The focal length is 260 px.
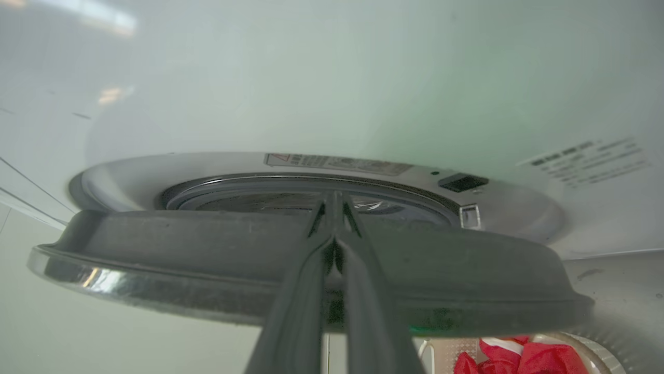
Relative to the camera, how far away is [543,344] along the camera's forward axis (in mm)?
408
